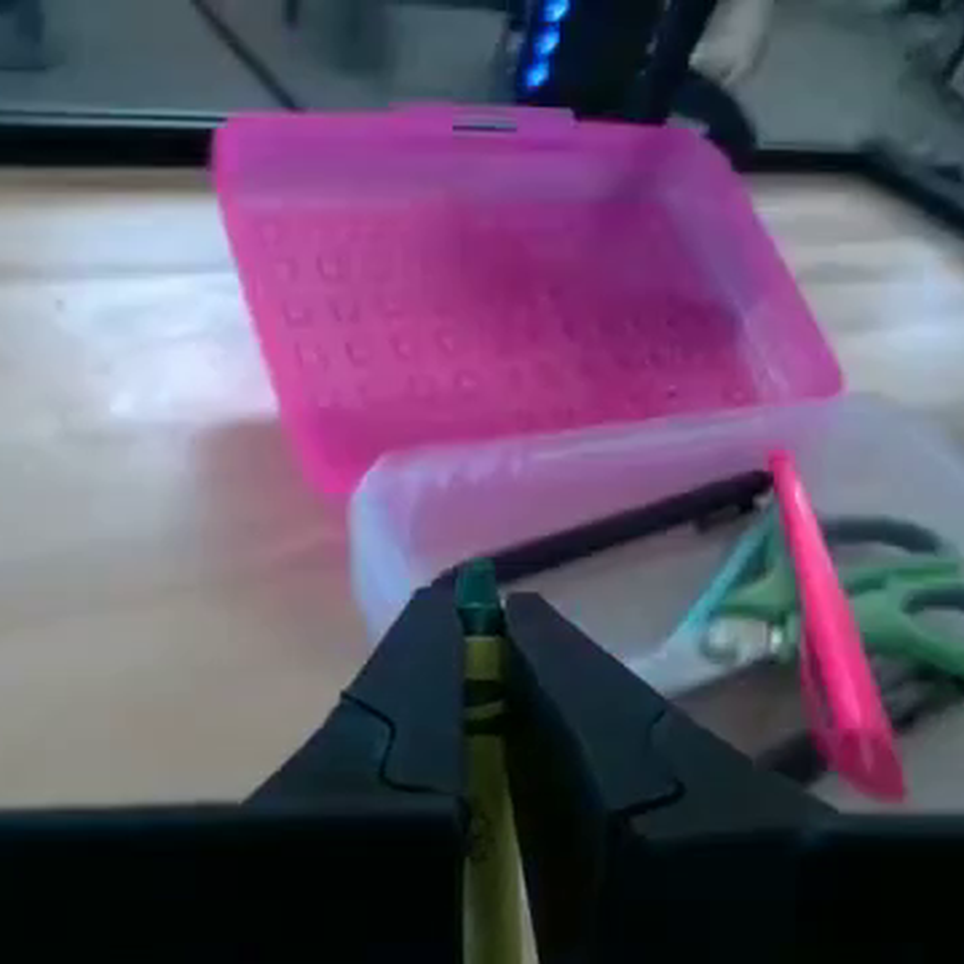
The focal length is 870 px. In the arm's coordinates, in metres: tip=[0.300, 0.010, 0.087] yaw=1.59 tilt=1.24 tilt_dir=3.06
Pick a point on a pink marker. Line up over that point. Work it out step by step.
Pink marker: pixel (831, 644)
Spot straight below the gripper: (336, 954)
Error right in the image ≈ 0.113 m
Error up in the image ≈ 0.070 m
Image right, in the arm's axes = (cos(yaw), sin(yaw)) = (cos(1.59), sin(1.59)) = (-0.019, 1.000)
Image up, in the arm's axes = (-sin(yaw), cos(yaw)) = (-1.000, -0.019)
Move = error right * image right + error up * image up = 0.113 * (-0.019, 1.000) + 0.070 * (-1.000, -0.019) = (-0.072, 0.112) m
New position = tip + move = (0.300, 0.010) + (-0.072, 0.112) = (0.228, 0.122) m
Distance to move = sqrt((-0.072)^2 + 0.112^2) = 0.133 m
Lined up before the move (within 0.02 m)? 0.133 >= 0.02, so no
